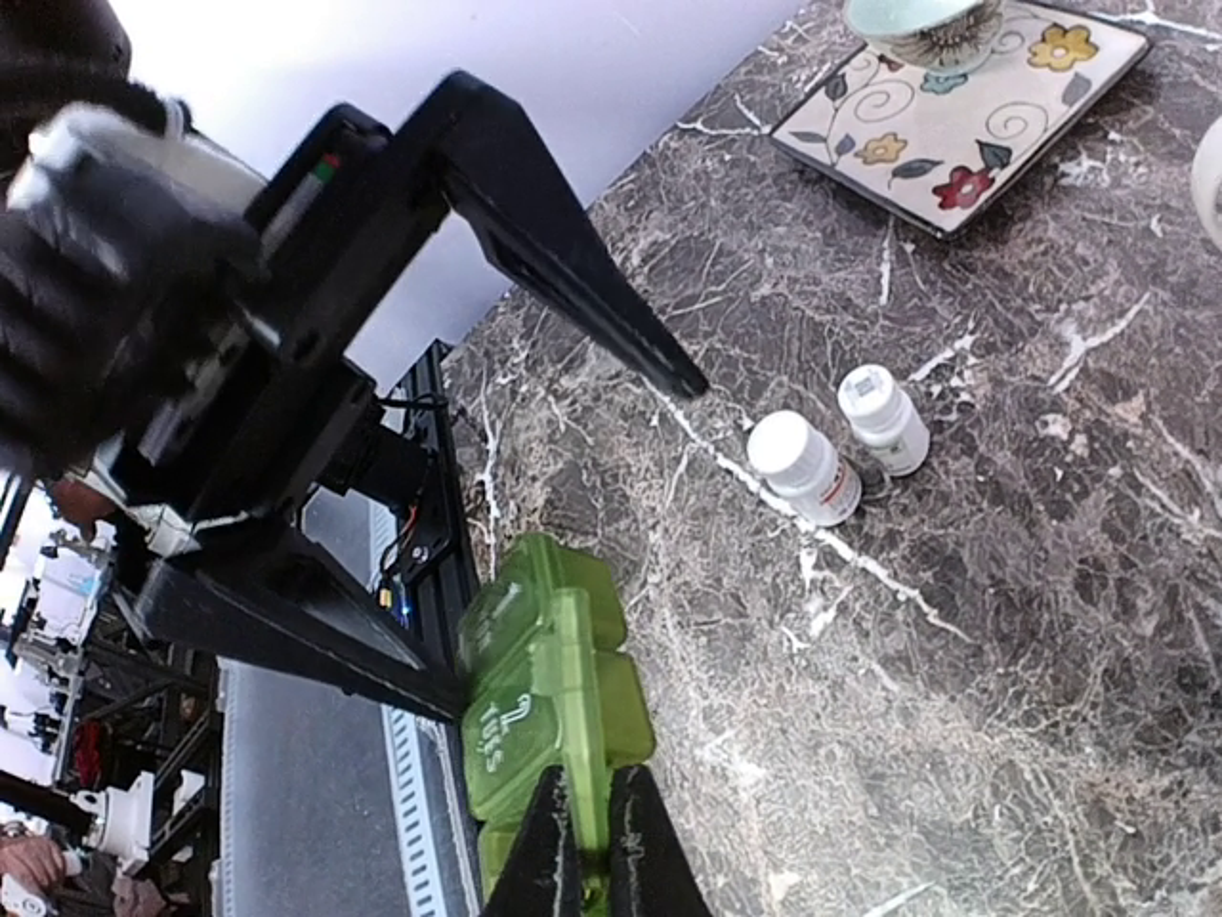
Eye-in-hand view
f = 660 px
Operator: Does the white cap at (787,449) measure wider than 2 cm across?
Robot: Yes.
